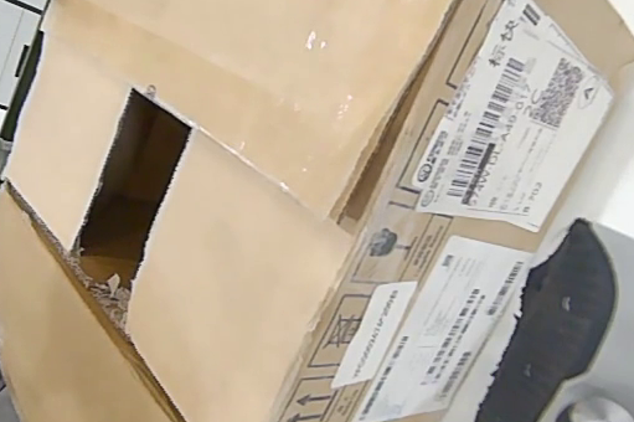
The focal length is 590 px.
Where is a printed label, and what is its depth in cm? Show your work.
Pixel: (530, 108)
Edge pixels: (471, 216), (565, 35)
Size in pixels = √((565 − 471)² + (216 − 35)²) = 204 px
Real size ≈ 8.0 cm
Distance = focal length × real size ÷ size in pixels = 590 × 8.0 ÷ 204 = 23.1 cm
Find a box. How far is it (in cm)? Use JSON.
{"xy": [314, 108], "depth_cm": 22.1}
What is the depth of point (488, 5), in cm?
18.9
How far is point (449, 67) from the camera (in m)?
0.193
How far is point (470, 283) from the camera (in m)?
0.278
